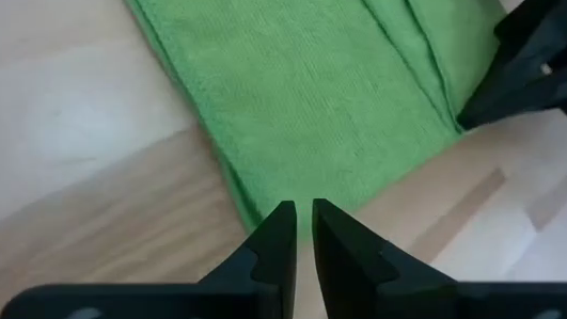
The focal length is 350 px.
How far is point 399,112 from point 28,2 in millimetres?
162

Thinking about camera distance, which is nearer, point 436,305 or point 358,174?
point 436,305

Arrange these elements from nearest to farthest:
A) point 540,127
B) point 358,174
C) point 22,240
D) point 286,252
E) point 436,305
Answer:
1. point 436,305
2. point 286,252
3. point 22,240
4. point 358,174
5. point 540,127

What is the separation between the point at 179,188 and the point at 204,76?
0.046 m

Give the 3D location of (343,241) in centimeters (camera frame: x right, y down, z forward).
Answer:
(1.3, 1.8, 7.5)

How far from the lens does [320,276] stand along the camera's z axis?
9.5 cm

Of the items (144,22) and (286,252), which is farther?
(144,22)

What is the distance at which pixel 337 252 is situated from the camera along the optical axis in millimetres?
78

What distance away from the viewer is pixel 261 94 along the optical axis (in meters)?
0.145

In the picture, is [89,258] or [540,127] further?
[540,127]

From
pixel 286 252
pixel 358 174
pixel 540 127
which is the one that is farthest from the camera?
pixel 540 127

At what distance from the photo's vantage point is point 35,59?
114mm

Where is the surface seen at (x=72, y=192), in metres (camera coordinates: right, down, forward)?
(-0.069, 0.011, 0.110)

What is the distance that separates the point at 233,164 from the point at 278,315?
0.291ft

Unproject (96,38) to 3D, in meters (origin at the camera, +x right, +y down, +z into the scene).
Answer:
(-0.069, -0.045, 0.124)

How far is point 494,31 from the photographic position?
0.210m

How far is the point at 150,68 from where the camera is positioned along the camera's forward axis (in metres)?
0.130

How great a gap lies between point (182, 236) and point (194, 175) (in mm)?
22

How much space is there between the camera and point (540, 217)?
20.4 cm

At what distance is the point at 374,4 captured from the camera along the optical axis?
183 mm

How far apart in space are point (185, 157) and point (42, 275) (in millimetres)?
58

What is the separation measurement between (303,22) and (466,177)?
4.61 inches

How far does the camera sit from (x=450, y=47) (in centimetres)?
19.8
